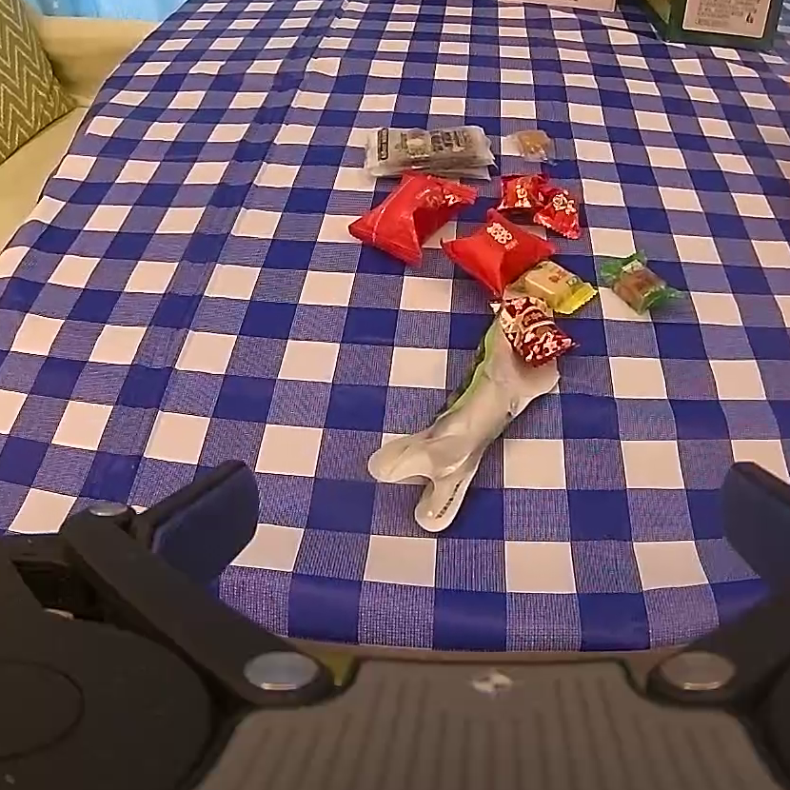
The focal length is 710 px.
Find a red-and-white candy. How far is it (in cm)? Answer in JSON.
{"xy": [534, 336], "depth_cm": 35.5}
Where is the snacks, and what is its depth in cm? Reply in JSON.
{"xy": [501, 255], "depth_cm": 38.5}
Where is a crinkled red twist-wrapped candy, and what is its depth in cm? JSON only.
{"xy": [534, 196], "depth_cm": 43.9}
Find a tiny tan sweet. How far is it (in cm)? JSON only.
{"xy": [534, 146], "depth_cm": 49.8}
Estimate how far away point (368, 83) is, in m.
0.571
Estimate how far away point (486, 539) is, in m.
0.285
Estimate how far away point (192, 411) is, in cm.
32.2
